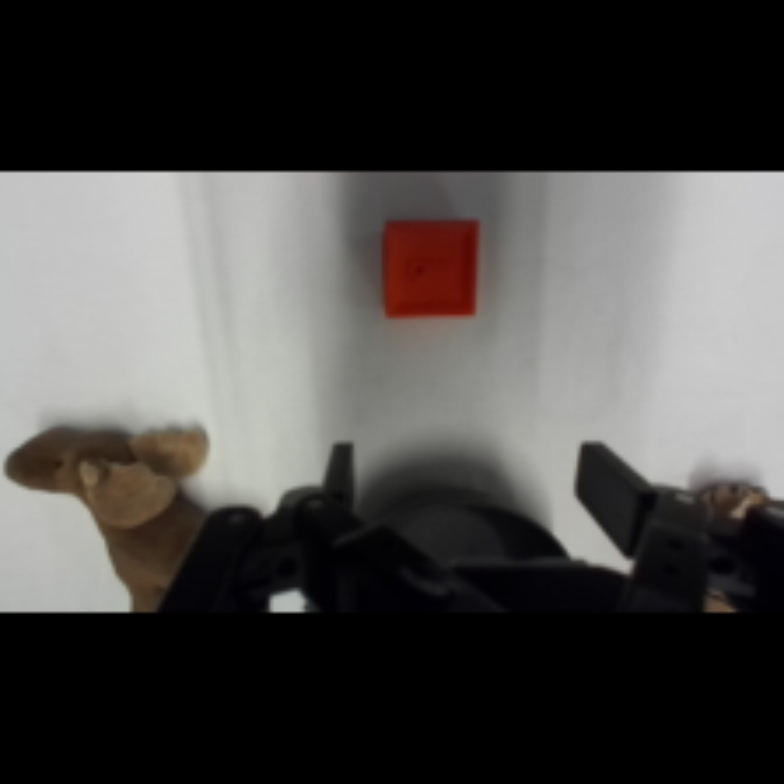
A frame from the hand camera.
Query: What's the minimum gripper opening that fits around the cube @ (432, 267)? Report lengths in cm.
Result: approx. 5.5 cm
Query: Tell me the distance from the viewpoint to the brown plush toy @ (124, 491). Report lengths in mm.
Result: approx. 284 mm
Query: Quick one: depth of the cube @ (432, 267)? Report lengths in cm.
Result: approx. 25.6 cm
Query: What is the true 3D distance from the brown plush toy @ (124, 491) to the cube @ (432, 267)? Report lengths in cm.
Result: approx. 25.0 cm
